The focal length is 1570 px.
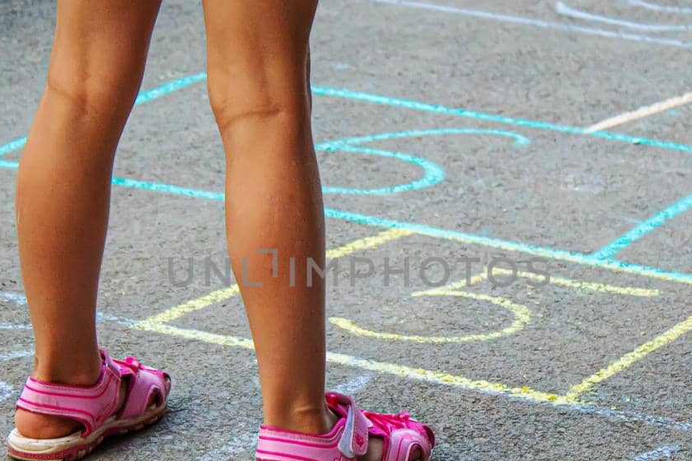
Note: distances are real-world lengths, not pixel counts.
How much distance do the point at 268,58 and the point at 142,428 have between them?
2.71 feet

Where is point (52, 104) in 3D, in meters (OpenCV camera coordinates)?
(-0.49, -0.21, 2.66)

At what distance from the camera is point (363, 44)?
19.0 feet

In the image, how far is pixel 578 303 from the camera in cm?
355

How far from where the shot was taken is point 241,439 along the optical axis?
289 centimetres

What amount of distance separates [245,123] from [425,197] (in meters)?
1.81

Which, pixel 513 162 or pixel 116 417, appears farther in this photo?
pixel 513 162

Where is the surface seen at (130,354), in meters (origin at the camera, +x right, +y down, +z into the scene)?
(-0.45, 0.26, 3.29)

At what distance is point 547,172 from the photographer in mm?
4443

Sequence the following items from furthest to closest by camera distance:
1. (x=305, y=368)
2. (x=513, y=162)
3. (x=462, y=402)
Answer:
1. (x=513, y=162)
2. (x=462, y=402)
3. (x=305, y=368)

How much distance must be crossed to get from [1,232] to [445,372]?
4.46 ft

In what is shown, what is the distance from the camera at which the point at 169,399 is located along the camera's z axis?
307 cm

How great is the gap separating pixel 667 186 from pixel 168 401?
6.04 feet

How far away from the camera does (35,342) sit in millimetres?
2902

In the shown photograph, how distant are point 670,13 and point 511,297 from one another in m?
3.00

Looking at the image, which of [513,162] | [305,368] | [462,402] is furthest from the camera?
[513,162]

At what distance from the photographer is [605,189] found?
431 centimetres

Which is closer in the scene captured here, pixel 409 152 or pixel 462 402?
pixel 462 402

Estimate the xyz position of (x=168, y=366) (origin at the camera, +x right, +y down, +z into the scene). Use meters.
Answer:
(-0.36, 0.28, 3.23)

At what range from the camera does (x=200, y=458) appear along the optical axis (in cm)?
281

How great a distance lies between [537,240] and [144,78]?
1871 millimetres

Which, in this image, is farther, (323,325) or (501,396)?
(501,396)

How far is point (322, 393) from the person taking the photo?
102 inches
